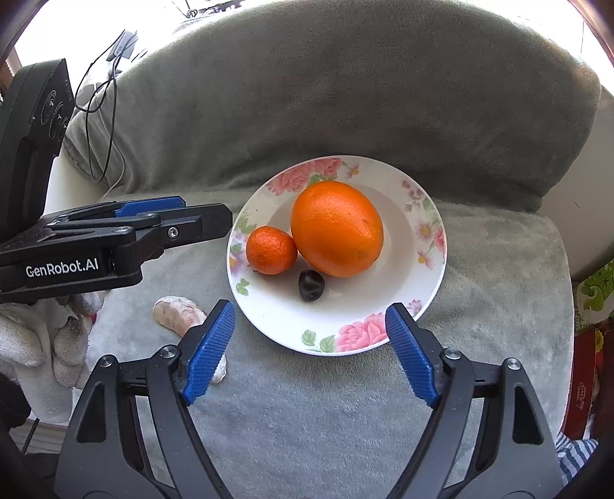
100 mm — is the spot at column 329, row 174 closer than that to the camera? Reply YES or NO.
NO

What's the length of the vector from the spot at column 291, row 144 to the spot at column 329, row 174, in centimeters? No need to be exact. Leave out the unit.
5

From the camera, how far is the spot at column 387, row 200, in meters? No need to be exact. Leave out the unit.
0.20

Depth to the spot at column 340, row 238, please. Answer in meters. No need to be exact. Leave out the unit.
0.15

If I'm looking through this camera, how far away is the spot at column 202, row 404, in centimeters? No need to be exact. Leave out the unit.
16

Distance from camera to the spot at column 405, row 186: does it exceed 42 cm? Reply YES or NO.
NO

